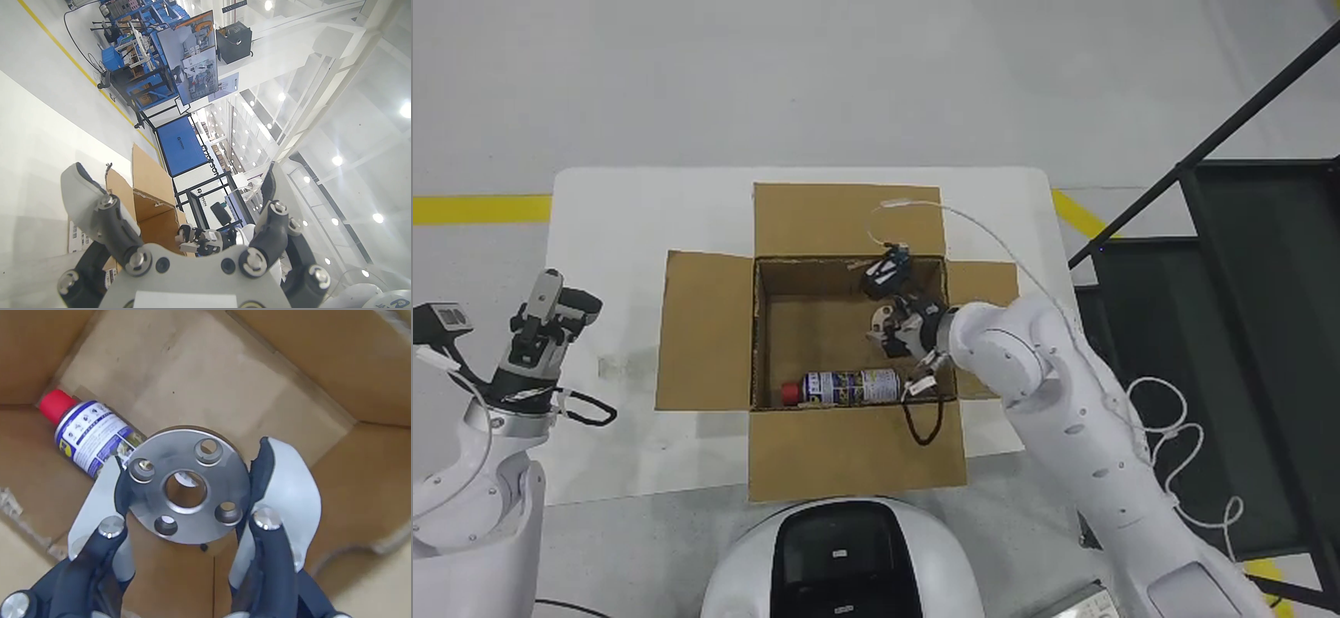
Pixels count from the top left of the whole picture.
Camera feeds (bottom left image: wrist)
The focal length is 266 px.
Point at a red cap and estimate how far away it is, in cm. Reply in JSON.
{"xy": [57, 404], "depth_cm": 26.2}
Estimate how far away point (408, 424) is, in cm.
18.1
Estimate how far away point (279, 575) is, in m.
0.065
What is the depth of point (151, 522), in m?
0.121
